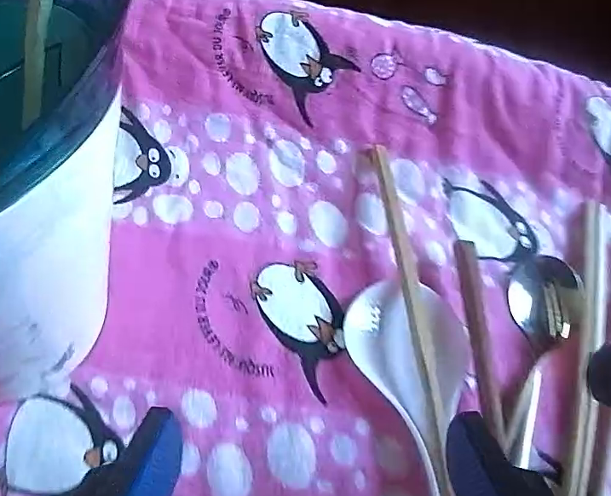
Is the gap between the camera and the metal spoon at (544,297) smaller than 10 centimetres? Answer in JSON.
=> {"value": false}
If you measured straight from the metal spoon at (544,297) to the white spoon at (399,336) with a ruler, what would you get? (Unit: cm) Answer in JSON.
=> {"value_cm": 8.3}
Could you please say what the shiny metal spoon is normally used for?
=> Eating or stirring food
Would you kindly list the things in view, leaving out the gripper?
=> Penguin-print cloth, spoons, wooden sticks, a container
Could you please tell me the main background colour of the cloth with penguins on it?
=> The cloth is mainly pink.
